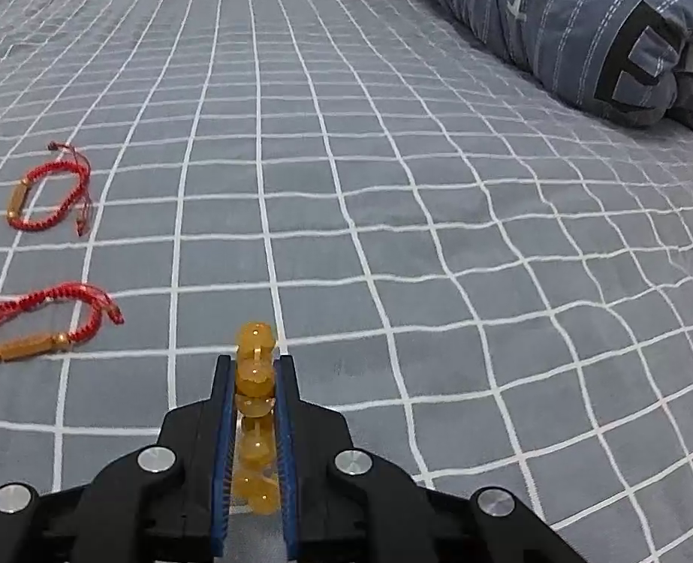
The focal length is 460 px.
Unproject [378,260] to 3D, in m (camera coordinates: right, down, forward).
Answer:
(0.018, -0.011, 0.250)

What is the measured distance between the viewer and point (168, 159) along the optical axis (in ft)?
0.945

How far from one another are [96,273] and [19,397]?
78 mm

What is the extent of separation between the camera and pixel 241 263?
0.234m

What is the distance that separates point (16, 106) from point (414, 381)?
16.62 inches

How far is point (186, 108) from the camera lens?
1.138 ft

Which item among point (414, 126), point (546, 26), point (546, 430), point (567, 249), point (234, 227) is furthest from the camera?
point (546, 26)

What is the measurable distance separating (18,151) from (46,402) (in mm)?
230

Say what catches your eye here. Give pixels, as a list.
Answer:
- yellow bead bracelet (253, 413)

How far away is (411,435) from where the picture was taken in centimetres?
18.6

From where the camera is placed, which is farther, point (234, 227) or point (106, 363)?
point (234, 227)

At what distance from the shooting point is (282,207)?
0.269m

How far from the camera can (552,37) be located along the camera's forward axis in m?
0.443

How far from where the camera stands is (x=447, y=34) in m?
0.623

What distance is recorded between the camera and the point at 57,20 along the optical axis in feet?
1.752

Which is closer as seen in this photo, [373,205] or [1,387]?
[1,387]

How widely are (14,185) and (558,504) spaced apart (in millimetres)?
364

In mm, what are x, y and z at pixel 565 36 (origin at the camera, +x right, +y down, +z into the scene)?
(258, -262, 422)
